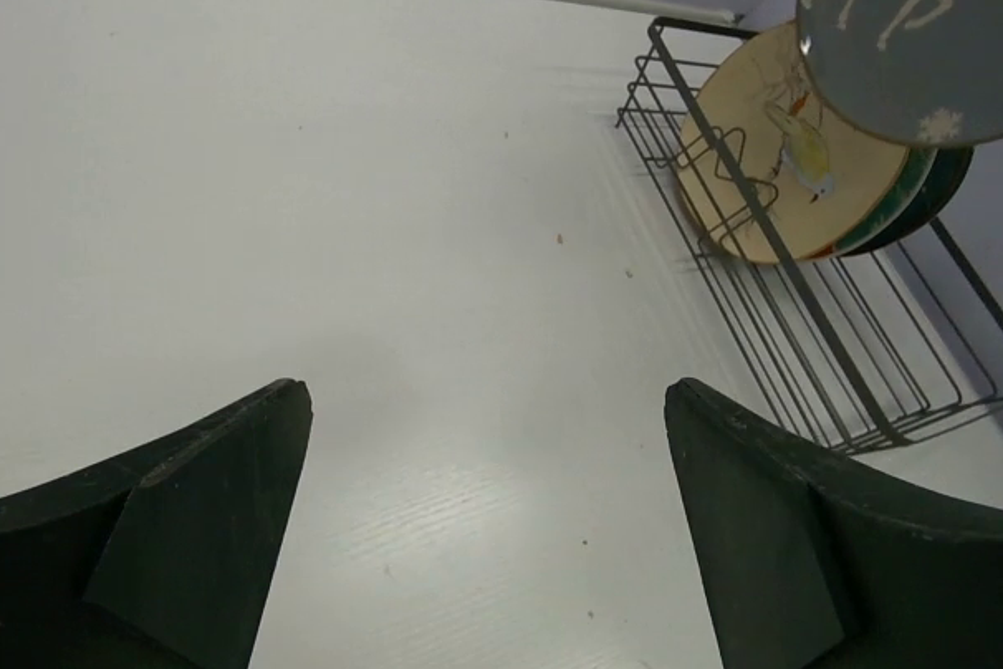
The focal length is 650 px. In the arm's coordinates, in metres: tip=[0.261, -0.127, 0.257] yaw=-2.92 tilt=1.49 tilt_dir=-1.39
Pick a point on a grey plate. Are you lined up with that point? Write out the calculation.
Grey plate: at (926, 60)
Where the gripper would land, going straight down: (311, 586)
Offset right in the picture ≈ 0.295 m
Offset up in the picture ≈ 0.291 m
Picture right, in the arm's axes = (cos(yaw), sin(yaw)) = (cos(-2.92), sin(-2.92)) = (-0.976, -0.220)
Picture up, in the arm's axes = (-sin(yaw), cos(yaw)) = (0.220, -0.976)
Move = offset right * picture right + offset up * picture up = 0.295 * (-0.976, -0.220) + 0.291 * (0.220, -0.976) = (-0.224, -0.349) m
Goal = tip + move = (0.261, -0.127) + (-0.224, -0.349) = (0.037, -0.476) m
Length of the move = sqrt((-0.224)^2 + (-0.349)^2) = 0.415 m
Lined up (within 0.02 m)? 0.415 >= 0.02, so no
